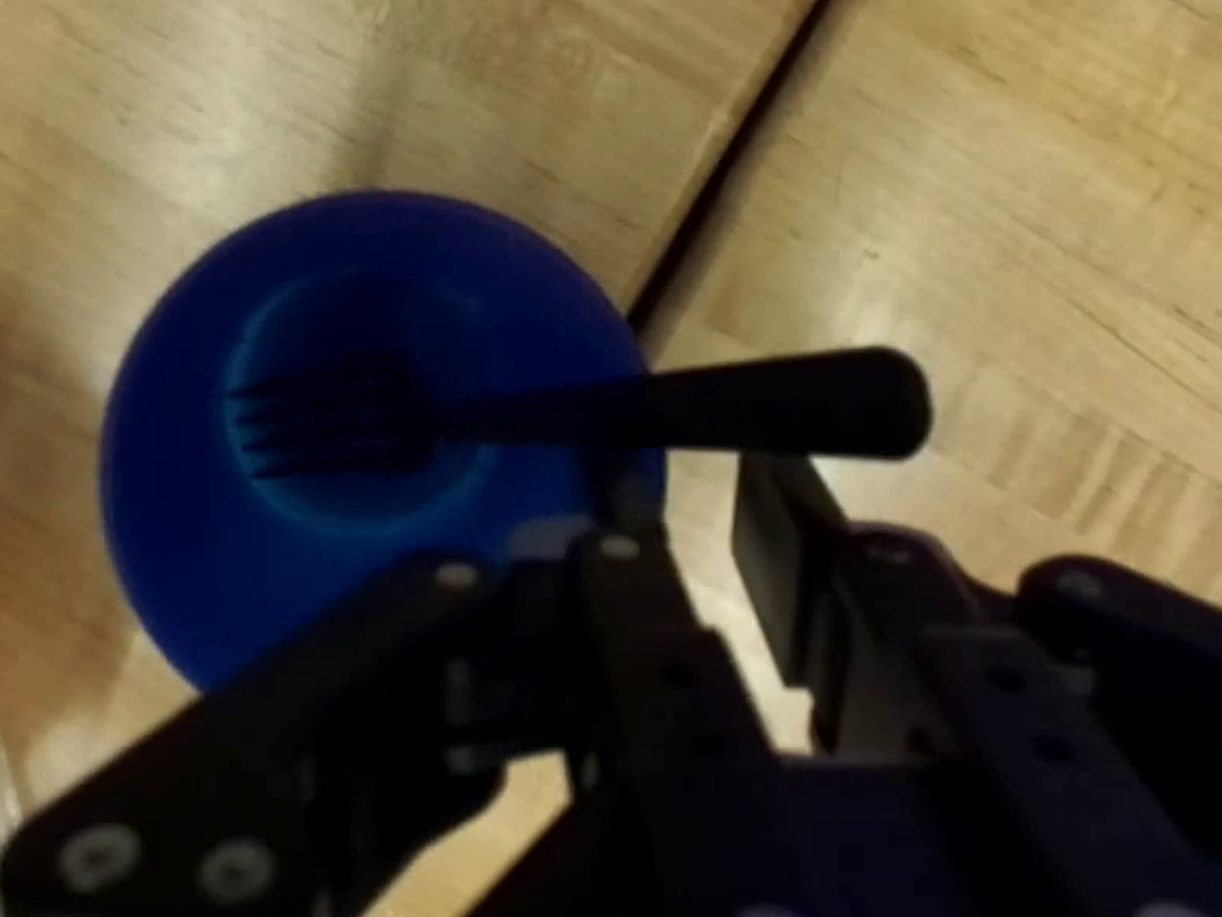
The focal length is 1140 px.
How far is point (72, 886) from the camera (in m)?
0.079
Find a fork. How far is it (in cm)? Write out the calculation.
Position in the image: (341, 414)
Opposite edges: (234, 417), (927, 395)
Apparent span = sqrt((927 - 234)^2 + (417 - 395)^2) = 693 px
Physical span: about 10.1 cm
Depth = focal length * physical span / apparent span = 1140 * 10.1 / 693 = 16.6 cm
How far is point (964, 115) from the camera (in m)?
0.256
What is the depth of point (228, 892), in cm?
8.5
